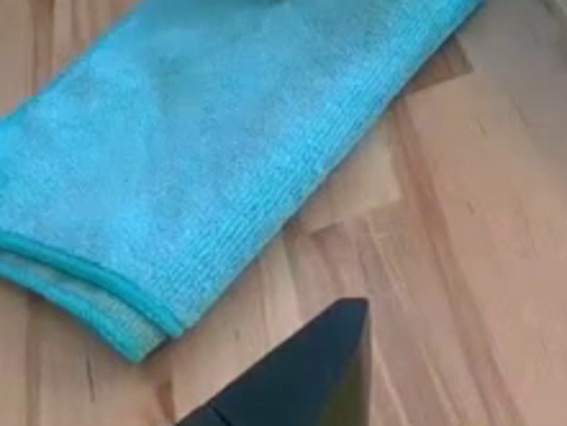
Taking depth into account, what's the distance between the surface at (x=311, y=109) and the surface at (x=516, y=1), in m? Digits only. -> 0.103
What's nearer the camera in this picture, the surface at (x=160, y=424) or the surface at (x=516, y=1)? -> surface at (x=160, y=424)
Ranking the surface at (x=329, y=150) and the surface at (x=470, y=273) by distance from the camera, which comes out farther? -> surface at (x=329, y=150)
